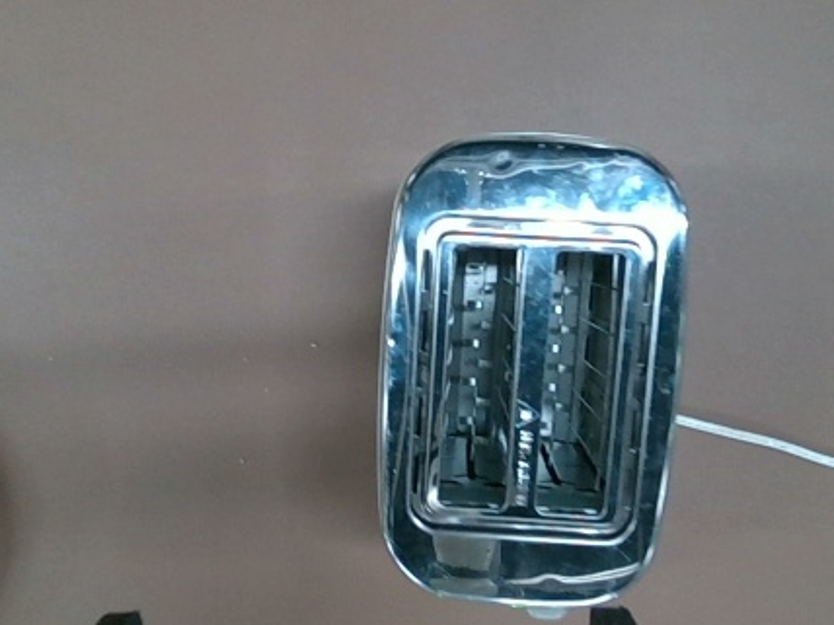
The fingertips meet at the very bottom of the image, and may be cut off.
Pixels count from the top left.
What distance along the pointing axis separates the jaws from the toaster at (534, 390) in centimetres? Format: JSON
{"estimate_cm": 23.1}
What's the sideways correction so the jaws line up with the toaster at (534, 390) in centimetres? Format: JSON Use signs: + is right.
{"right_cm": 7.4}
I want to point straight at the toaster at (534, 390). In my camera view, up or down? Format: JSON
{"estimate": "up"}
